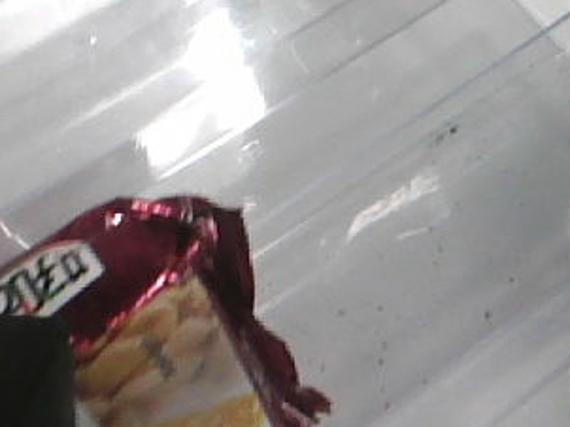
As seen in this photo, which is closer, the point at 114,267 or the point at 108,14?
the point at 114,267

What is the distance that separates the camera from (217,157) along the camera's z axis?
1.171ft

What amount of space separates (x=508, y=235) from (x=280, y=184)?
8.8cm

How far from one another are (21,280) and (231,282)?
0.047 m

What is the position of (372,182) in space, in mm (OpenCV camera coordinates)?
(34, -12, 352)

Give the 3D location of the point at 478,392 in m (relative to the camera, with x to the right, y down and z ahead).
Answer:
(0.068, 0.062, 0.323)

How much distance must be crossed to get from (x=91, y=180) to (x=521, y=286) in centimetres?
16.5

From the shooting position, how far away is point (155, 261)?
210 millimetres

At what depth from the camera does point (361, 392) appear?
1.060ft

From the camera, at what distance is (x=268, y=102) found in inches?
14.39

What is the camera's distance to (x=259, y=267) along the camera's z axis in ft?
1.114

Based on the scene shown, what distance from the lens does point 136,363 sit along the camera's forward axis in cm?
21.3

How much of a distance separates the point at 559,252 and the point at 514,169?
37 millimetres

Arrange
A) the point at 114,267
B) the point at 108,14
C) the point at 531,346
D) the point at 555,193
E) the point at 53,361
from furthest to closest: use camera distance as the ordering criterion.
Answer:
the point at 108,14 > the point at 555,193 > the point at 531,346 > the point at 114,267 > the point at 53,361

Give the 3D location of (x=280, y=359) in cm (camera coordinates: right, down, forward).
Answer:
(-0.1, 4.1, 26.2)

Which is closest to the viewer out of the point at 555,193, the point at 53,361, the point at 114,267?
the point at 53,361

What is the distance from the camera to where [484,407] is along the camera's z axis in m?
0.321

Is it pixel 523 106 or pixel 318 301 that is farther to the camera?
pixel 523 106

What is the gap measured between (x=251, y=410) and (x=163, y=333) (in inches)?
2.17

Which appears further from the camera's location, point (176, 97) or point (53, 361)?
point (176, 97)

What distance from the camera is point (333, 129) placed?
0.361 meters

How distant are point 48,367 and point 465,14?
1.020 ft

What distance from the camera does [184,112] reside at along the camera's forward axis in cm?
36.4
